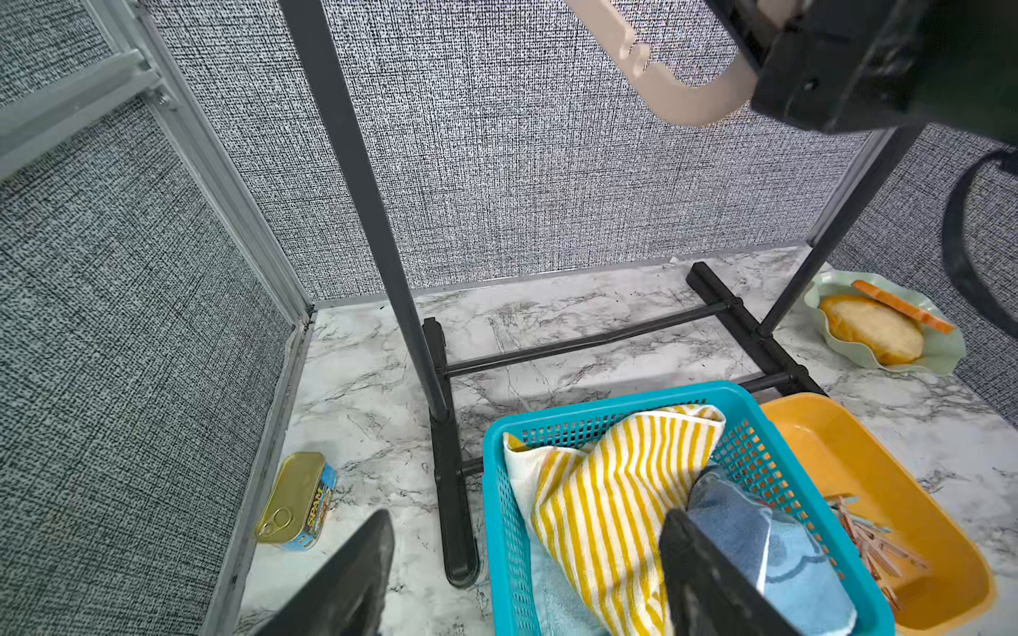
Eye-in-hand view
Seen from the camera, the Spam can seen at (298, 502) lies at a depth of 0.41 metres.
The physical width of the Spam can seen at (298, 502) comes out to 0.07 metres.
